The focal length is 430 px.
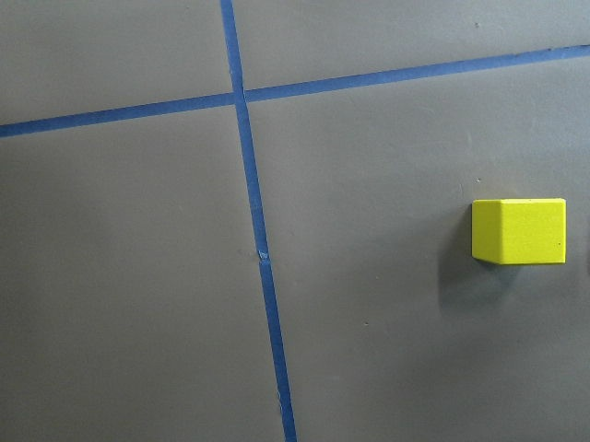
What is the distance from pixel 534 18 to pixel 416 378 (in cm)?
32.0

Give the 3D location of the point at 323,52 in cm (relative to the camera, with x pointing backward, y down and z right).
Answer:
(-35.6, -14.2, 2.3)

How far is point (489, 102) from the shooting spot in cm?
36.1

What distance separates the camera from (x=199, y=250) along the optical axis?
35.6 cm

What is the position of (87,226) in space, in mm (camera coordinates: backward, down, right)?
(-352, 2, -171)

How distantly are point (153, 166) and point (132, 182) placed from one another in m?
0.022

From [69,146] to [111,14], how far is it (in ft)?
0.373

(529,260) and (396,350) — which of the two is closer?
(529,260)

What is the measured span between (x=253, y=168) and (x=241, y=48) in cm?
10.0

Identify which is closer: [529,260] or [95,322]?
[529,260]

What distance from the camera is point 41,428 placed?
0.354 metres

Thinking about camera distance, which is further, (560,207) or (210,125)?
(210,125)

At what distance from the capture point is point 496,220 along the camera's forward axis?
1.053ft

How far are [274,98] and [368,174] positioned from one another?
0.101m

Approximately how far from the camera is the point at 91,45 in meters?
0.349

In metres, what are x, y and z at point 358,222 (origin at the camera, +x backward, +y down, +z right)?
(-0.360, -0.001, 0.053)

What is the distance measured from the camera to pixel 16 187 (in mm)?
350

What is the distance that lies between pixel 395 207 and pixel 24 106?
1.038 feet

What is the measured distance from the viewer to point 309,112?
0.356 meters

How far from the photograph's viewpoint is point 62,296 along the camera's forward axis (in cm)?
35.3

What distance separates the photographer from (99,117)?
1.150 feet
